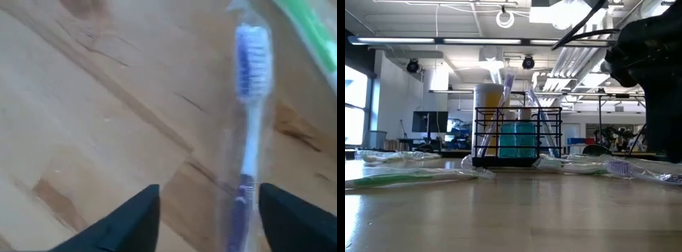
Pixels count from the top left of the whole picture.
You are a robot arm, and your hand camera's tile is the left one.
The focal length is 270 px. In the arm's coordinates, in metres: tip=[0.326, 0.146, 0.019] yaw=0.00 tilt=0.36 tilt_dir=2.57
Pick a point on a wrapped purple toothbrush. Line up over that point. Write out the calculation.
Wrapped purple toothbrush: pixel (250, 156)
Where the gripper would land: (225, 175)
Error right in the image ≈ 0.011 m
Error up in the image ≈ 0.010 m
Image right, in the arm's axes = (cos(yaw), sin(yaw)) = (cos(0.00), sin(0.00)) = (1.000, 0.000)
Image up, in the arm's axes = (-sin(yaw), cos(yaw)) = (0.000, 1.000)
Move = error right * image right + error up * image up = 0.011 * (1.000, 0.000) + 0.010 * (0.000, 1.000) = (0.011, 0.010) m
New position = tip + move = (0.326, 0.146) + (0.011, 0.010) = (0.337, 0.156) m
Length of the move = sqrt(0.011^2 + 0.010^2) = 0.015 m
Lined up before the move (within 0.02 m)? 0.015 < 0.02, so yes
